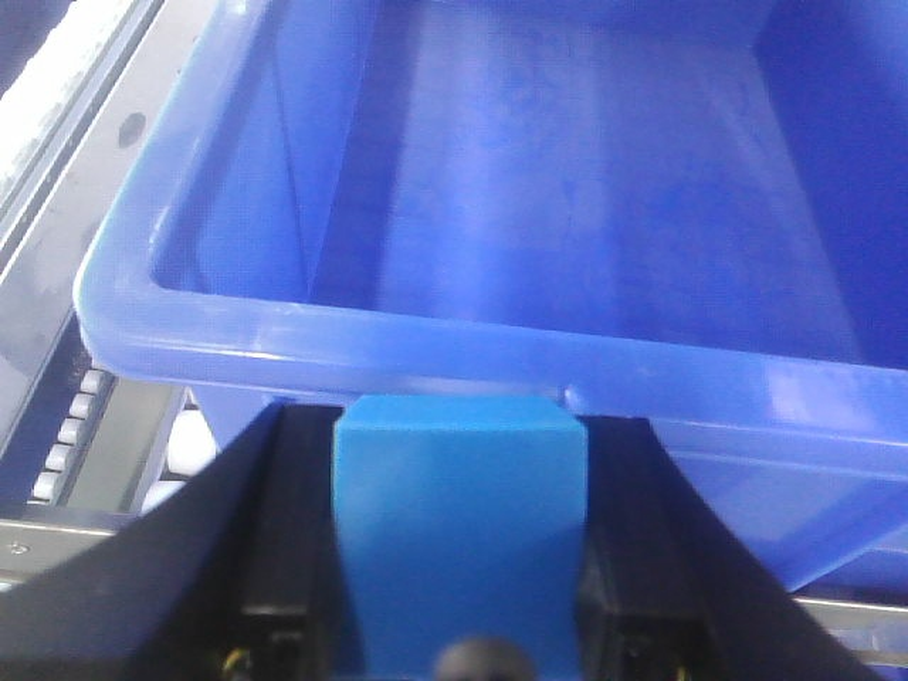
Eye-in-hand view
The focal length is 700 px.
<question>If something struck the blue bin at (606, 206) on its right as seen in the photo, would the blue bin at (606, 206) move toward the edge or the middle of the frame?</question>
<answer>the middle</answer>
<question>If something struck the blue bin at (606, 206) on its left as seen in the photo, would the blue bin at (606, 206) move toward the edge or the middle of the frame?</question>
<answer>the edge</answer>
